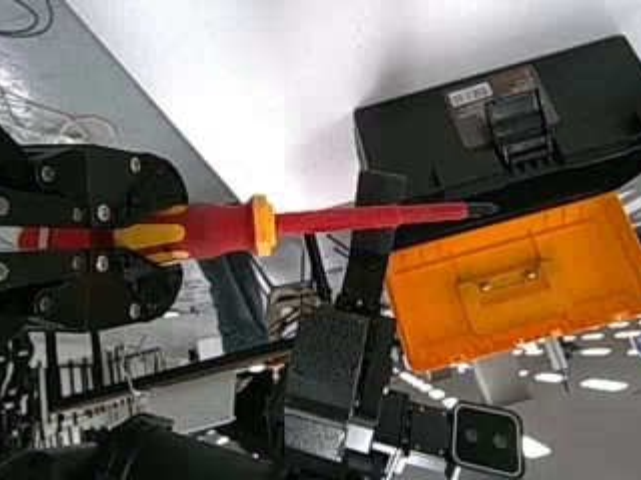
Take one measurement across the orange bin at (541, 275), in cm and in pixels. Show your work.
Physical span ~ 17.0 cm
Edge pixels: (506, 223), (537, 337)
Apparent span = sqrt((537 - 506)**2 + (337 - 223)**2) = 118 px
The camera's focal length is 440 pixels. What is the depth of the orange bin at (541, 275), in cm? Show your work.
Distance = focal length * physical span / apparent span = 440 * 17.0 / 118 = 63.4 cm
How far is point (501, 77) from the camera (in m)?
0.500
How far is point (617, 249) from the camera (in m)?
0.631
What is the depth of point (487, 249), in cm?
65.4
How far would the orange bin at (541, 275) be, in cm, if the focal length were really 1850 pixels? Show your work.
Distance = focal length * physical span / apparent span = 1850 * 17.0 / 118 = 266.5 cm
